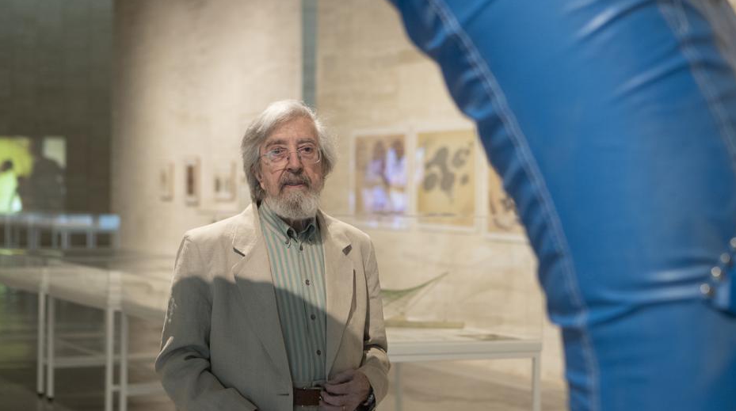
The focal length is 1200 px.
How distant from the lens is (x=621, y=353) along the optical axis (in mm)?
1525

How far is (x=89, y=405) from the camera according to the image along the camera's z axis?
399 inches

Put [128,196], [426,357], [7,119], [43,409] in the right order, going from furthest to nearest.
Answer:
[7,119], [128,196], [43,409], [426,357]

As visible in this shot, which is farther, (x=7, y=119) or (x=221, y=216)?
(x=7, y=119)

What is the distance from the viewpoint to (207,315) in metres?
3.29

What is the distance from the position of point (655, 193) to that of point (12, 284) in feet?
34.0

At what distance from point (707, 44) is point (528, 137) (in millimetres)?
266

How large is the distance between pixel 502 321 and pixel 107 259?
475cm

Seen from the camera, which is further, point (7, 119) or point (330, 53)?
point (7, 119)

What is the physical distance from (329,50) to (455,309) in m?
8.23

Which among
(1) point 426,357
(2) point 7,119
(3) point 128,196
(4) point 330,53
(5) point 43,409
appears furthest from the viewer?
(2) point 7,119

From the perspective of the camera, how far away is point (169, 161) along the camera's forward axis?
828 inches

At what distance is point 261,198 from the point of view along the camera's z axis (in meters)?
3.45

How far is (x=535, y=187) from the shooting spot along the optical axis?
1600 mm

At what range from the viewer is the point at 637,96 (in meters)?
1.51

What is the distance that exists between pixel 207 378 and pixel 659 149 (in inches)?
77.1

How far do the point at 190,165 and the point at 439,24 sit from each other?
1861cm

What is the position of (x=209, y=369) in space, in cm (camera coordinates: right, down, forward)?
(-43, 45, 328)

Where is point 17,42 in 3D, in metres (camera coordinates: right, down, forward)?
(-9.96, -4.63, 34.61)

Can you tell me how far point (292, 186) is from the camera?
3309mm

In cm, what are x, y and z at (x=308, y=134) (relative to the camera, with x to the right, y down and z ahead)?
(-16, -20, 334)

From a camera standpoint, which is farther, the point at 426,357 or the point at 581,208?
the point at 426,357

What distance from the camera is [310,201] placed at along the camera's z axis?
3.30 meters
